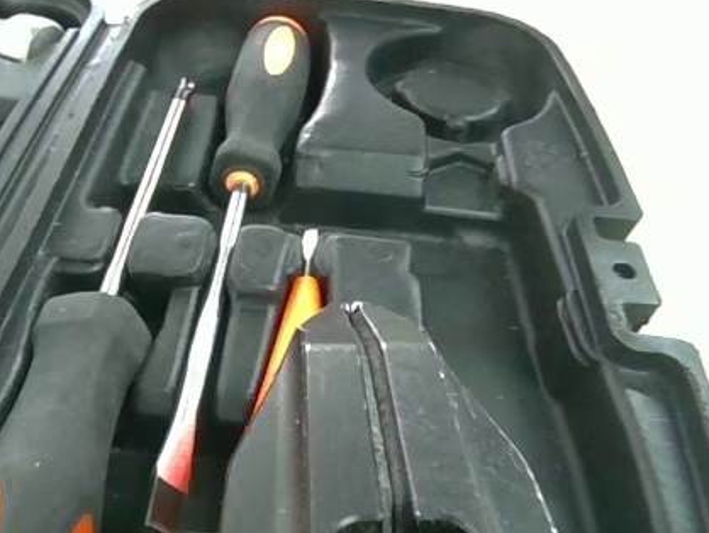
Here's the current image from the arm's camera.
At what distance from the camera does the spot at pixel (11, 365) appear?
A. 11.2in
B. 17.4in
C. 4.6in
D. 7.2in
C. 4.6in
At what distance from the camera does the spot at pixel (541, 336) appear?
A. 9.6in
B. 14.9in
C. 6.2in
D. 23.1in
C. 6.2in
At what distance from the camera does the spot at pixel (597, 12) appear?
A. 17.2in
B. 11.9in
B. 11.9in
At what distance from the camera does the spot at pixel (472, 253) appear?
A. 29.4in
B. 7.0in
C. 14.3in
B. 7.0in
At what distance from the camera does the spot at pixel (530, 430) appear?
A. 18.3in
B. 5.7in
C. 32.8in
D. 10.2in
B. 5.7in
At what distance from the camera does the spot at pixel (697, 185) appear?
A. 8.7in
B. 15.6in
A. 8.7in
